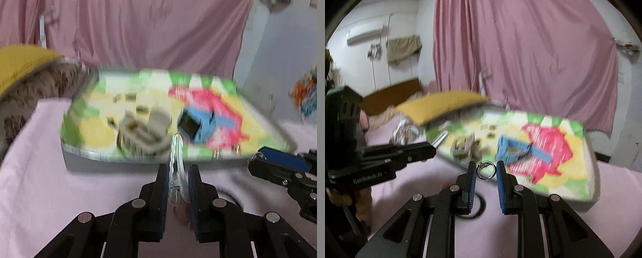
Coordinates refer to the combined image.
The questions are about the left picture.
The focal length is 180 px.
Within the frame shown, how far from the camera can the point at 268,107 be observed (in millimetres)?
1184

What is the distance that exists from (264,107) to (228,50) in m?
0.551

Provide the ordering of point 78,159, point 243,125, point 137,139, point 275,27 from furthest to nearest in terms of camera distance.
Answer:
point 275,27
point 243,125
point 137,139
point 78,159

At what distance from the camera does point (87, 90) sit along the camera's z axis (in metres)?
0.278

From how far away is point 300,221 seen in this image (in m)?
0.150

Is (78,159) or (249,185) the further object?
(249,185)

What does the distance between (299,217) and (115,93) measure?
14.45 inches

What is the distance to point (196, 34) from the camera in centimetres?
114.7

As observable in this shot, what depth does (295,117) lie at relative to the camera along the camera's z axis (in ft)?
2.984

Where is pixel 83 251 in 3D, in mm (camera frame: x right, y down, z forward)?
(-31, 46, 51)

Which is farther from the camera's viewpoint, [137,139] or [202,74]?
[202,74]

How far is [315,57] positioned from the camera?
27.83 inches

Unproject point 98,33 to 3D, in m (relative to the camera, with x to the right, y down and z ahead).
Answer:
(-0.452, -0.682, 1.082)

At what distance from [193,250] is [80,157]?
133mm

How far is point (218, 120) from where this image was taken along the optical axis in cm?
28.4

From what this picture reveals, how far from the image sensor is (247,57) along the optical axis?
1.298 m

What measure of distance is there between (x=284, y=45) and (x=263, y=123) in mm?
1160
